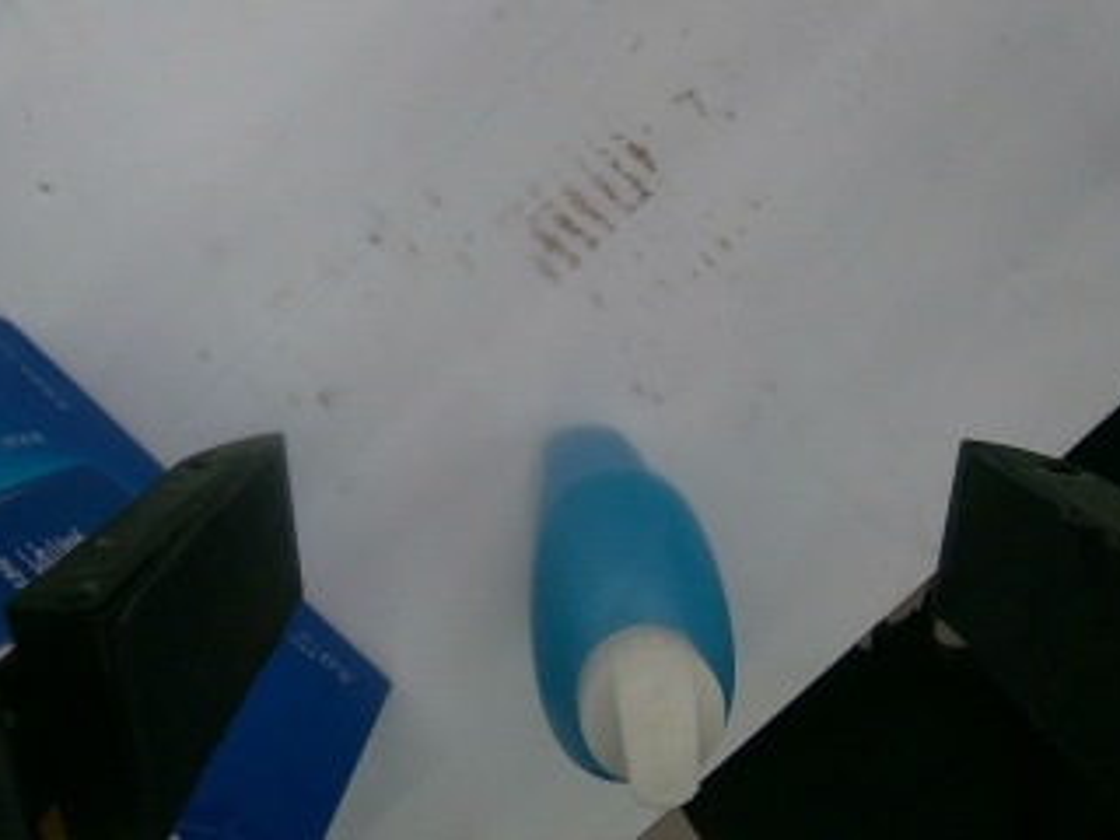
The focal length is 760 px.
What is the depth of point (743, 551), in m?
0.359
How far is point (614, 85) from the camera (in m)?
0.338
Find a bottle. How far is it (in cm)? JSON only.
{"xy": [635, 642], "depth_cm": 17.2}
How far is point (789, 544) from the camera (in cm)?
36.0
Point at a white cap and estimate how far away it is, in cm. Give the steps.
Pixel: (649, 687)
Edges: (594, 651), (703, 760)
Size in pixels = sqrt((703 - 594)^2 + (760 - 651)^2) = 154 px
Real size: about 3.2 cm
Distance from the camera = focal length * real size / size in pixels = 760 * 3.2 / 154 = 15.8 cm
